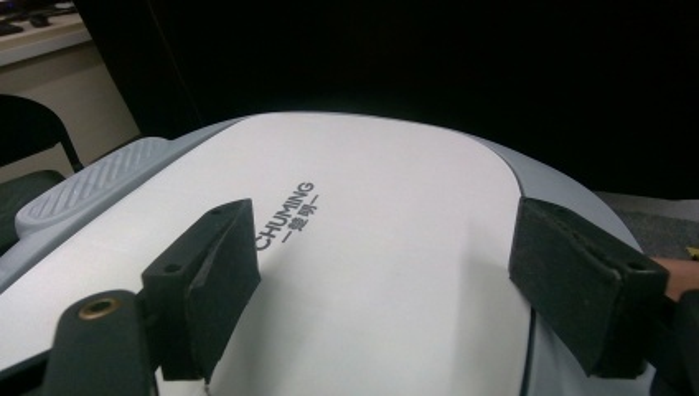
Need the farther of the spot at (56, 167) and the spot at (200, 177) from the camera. spot at (56, 167)
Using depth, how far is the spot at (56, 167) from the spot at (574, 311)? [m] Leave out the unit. 1.660
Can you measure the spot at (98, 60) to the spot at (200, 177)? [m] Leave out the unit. 1.592
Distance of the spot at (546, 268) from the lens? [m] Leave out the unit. 0.083
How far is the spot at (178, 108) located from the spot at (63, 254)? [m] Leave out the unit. 1.444
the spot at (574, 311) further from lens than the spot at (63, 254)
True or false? False.
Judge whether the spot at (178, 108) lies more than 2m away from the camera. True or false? False.
